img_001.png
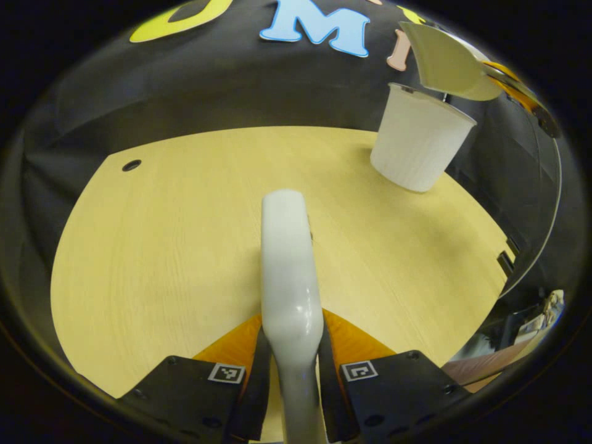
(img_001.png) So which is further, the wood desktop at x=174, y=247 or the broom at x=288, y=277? The wood desktop.
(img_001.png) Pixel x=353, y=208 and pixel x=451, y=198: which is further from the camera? Pixel x=451, y=198.
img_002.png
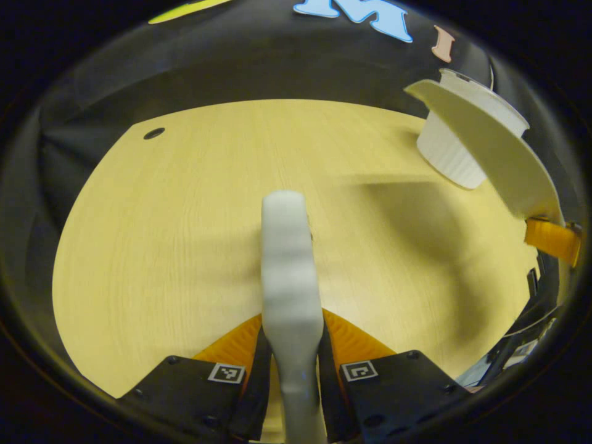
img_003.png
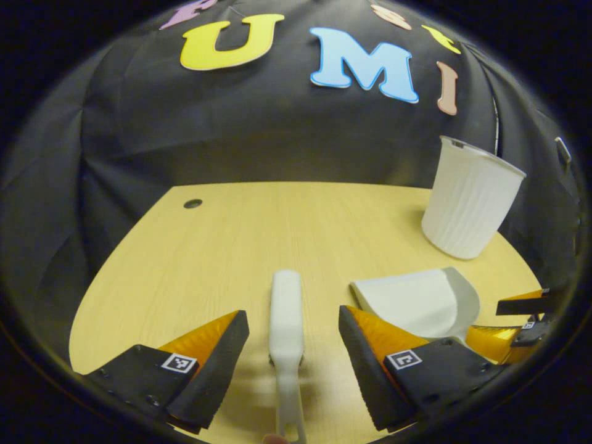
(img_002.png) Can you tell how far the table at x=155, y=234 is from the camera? 0.186m.
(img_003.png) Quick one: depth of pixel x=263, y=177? 0.539m.
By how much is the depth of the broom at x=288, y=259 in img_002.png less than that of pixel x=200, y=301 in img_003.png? 0.098m.
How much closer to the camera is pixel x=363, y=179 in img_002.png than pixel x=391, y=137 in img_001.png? 0.093m.
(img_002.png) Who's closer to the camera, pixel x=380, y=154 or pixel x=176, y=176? Pixel x=176, y=176.
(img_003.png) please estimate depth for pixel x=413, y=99 0.337m.
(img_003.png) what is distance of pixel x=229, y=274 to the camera 0.263m.
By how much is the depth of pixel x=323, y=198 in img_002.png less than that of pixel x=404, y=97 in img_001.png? 0.035m.
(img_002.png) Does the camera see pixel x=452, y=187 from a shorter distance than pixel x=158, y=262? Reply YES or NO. NO.
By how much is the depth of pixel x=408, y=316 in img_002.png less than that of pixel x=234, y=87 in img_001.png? 0.230m.
